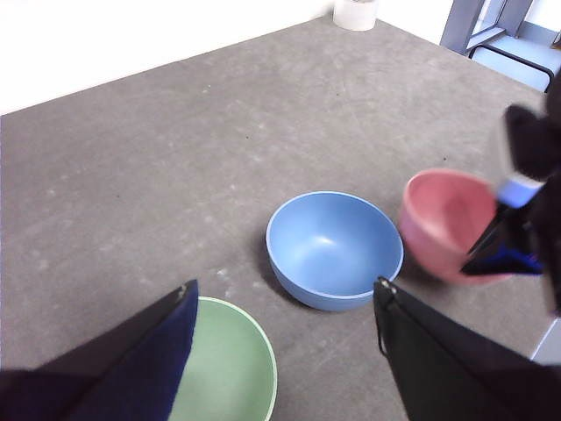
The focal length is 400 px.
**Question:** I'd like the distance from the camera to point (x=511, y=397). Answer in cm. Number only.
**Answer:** 6.7

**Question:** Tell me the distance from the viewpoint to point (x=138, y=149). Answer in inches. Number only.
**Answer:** 24.7

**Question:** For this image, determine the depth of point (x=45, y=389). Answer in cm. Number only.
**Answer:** 6.1

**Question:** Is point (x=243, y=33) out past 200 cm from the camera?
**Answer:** Nope

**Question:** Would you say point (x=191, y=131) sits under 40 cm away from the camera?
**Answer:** Nope

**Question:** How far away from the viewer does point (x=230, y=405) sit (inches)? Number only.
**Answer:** 14.4

